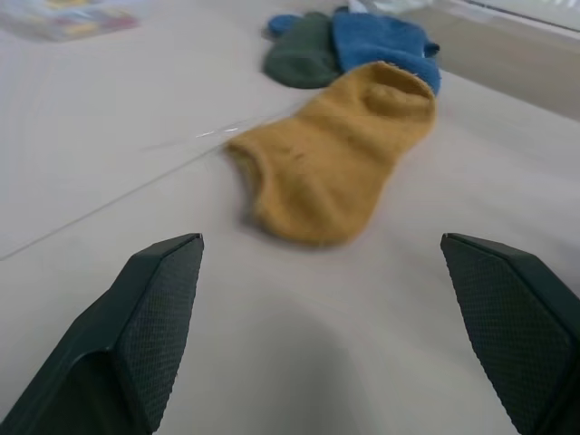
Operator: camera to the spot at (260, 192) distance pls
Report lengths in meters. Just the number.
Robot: 0.182
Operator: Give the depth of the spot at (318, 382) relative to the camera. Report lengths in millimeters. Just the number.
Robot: 118
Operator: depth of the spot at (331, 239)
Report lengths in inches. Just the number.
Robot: 6.6
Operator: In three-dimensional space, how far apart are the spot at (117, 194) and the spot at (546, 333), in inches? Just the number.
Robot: 7.0
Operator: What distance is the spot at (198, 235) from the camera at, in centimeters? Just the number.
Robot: 10.1
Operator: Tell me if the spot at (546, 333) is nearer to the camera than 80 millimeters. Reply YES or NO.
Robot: YES.
